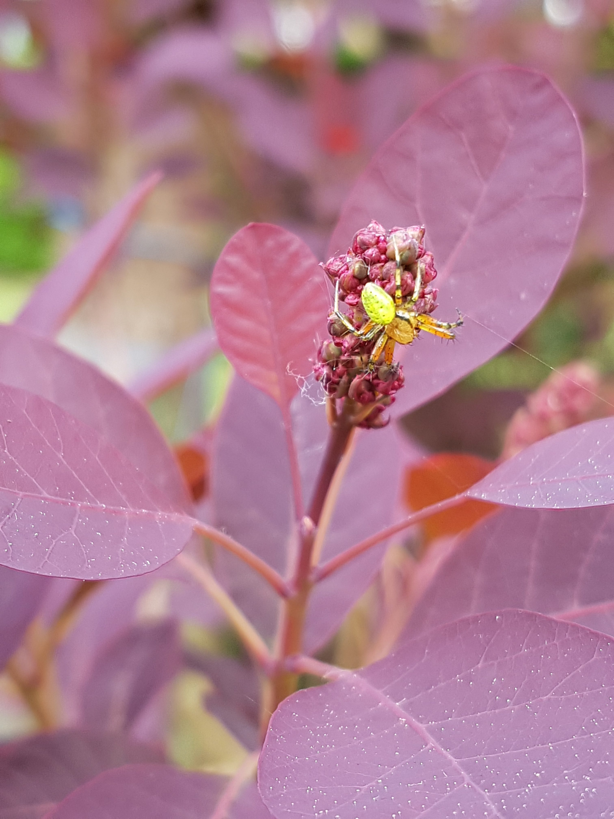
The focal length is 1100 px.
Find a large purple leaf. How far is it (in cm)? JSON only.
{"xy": [477, 210], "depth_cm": 12.6}
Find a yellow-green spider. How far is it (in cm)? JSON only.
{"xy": [393, 317], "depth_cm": 10.8}
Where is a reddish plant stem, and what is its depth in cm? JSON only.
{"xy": [381, 536], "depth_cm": 12.0}
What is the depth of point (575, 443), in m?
0.109
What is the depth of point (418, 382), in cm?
13.0
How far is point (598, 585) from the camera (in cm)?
12.5
